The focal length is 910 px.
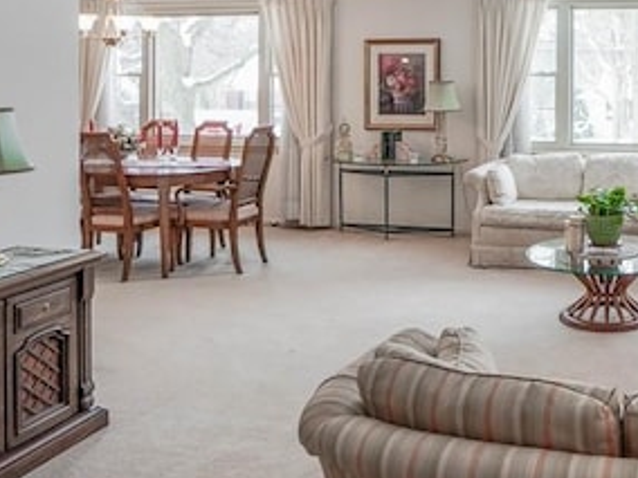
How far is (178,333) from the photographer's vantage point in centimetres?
515

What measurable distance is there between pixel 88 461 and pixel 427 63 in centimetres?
537

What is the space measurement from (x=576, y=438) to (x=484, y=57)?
6498 mm

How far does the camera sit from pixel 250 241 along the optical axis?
804cm

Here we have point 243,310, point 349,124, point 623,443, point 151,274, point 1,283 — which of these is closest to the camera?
point 623,443

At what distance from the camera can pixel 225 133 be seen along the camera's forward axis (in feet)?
28.5

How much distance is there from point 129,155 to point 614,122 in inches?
161

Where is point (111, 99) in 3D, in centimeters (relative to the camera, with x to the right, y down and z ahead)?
(-203, -139, 923)

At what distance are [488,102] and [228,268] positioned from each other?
269cm

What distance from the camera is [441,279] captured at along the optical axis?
249 inches

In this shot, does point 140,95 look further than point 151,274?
Yes

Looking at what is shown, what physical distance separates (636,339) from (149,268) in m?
3.71

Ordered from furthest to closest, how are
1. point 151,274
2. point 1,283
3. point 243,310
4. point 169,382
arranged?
1. point 151,274
2. point 243,310
3. point 169,382
4. point 1,283

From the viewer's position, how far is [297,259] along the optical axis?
7147mm

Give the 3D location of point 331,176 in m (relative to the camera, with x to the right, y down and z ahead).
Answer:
(0.12, -0.59, 8.51)

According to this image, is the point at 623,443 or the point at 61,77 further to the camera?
the point at 61,77

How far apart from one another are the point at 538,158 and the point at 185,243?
2.88 meters

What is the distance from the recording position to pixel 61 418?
3651 mm

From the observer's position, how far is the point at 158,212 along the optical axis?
6639mm

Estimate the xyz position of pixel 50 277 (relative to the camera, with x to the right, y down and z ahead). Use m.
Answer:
(-0.97, 0.13, 3.52)

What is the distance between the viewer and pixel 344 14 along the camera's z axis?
8.25 metres

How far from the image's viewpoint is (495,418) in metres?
1.63
